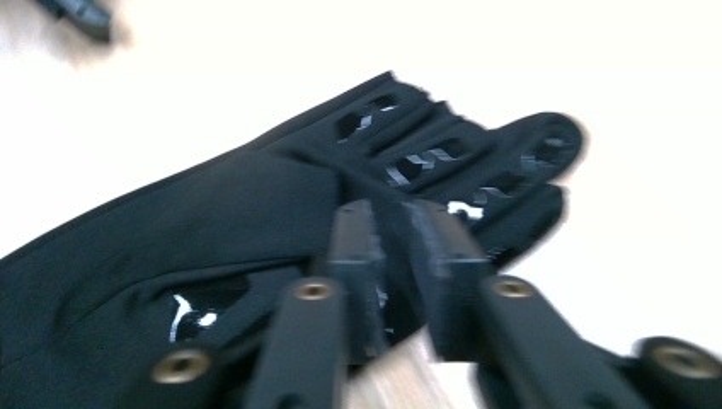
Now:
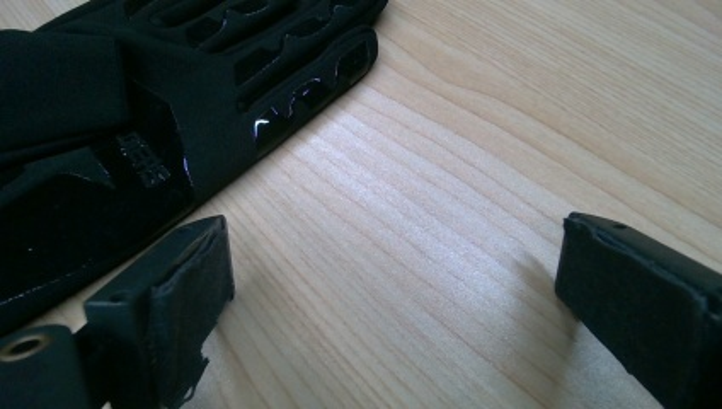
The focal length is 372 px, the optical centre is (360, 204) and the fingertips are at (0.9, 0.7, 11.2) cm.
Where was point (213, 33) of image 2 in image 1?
[414, 172]
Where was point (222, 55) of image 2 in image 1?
[420, 198]
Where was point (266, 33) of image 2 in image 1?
[459, 179]
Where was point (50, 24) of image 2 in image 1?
[262, 140]
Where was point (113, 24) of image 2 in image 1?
[325, 150]
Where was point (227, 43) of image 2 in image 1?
[424, 186]
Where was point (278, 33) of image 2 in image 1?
[474, 182]
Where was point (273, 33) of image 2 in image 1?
[467, 180]
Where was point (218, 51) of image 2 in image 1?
[416, 193]
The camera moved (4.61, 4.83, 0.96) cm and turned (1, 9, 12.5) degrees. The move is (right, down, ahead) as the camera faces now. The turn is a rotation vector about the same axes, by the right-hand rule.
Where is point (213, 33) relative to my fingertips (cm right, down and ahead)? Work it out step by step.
Match in image 1: (414, 172)
Lens distortion: small
Corrected for the turn = (414, 172) rotated by (-1, -9, -12.5) degrees = (348, 174)
Parallax in y = 174 - 33 = 141 px
Pixels from centre = 174 - 204 = -30 px
Depth = (focal length × move down - pixels from centre × move ahead) / parallax = (372 × 4.83 - (-30) × 0.96) / 141 = (1796.76 - (-28.8)) / 141 = 1825.56 / 141 = 12.9 cm
Right of the camera = (x - centre x) × depth / focal length = (213 - 360) × 12.9 / 372 = -5.1 cm
Down from the camera = (y - centre y) × depth / focal length = (33 - 204) × 12.9 / 372 = -5.9 cm
Offset = (right, down, depth) - fingertips = (-5.1, -5.9, 12.9) - (0.9, 0.7, 11.2) = (-6.0, -6.6, 1.7) cm
If I closed now, would that point be between the fingertips? no
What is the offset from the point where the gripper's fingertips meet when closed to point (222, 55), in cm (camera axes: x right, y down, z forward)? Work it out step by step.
Match in image 1: (420, 198)
Lens distortion: small
Corrected for the turn = (420, 198) rotated by (-1, -9, -12.5) degrees = (360, 198)
Parallax in y = 198 - 55 = 143 px
Pixels from centre = 198 - 204 = -6 px
Depth = (focal length × move down - pixels from centre × move ahead) / parallax = (372 × 4.83 - (-6) × 0.96) / 143 = (1796.76 - (-5.76)) / 143 = 1802.52 / 143 = 12.6 cm
Right of the camera = (x - centre x) × depth / focal length = (222 - 360) × 12.6 / 372 = -4.7 cm
Down from the camera = (y - centre y) × depth / focal length = (55 - 204) × 12.6 / 372 = -5.0 cm
Offset = (right, down, depth) - fingertips = (-4.7, -5.0, 12.6) - (0.9, 0.7, 11.2) = (-5.6, -5.7, 1.4) cm
If I closed now, would that point be between the fingertips? no
